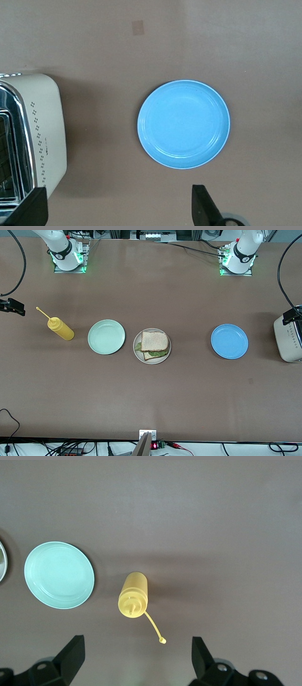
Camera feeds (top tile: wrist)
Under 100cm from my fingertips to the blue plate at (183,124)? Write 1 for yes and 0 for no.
1
